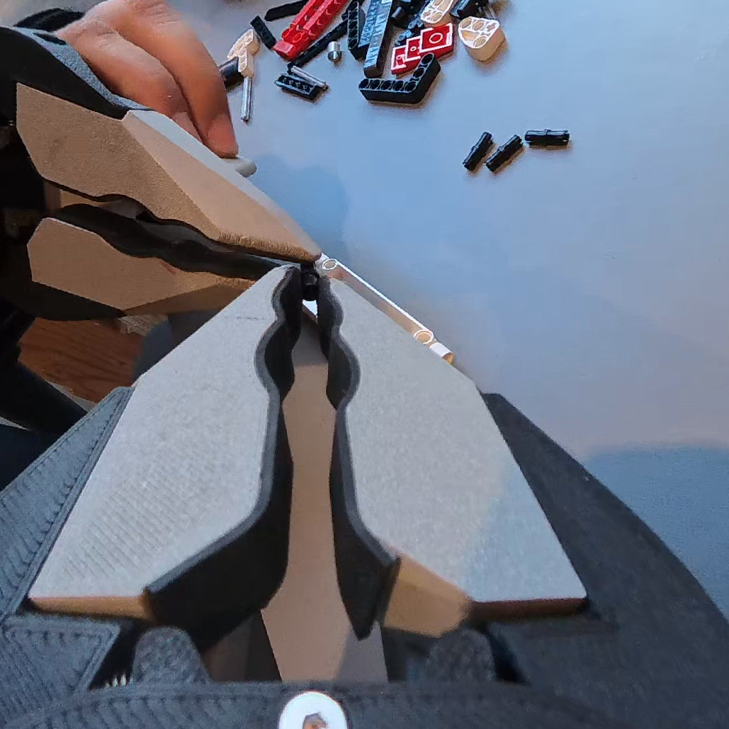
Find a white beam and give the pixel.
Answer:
[389, 309]

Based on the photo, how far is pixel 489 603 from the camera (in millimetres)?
67

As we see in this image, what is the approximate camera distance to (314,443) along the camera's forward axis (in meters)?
0.237

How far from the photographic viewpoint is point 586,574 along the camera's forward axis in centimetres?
7.2

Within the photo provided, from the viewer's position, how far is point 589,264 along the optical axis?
0.671 ft

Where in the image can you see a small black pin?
(307, 285)

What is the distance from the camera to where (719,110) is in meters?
0.201

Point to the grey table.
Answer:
(662, 217)

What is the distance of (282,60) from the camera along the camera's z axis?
358 mm

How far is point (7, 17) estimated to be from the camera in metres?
3.402

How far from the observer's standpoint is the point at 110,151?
0.151 m
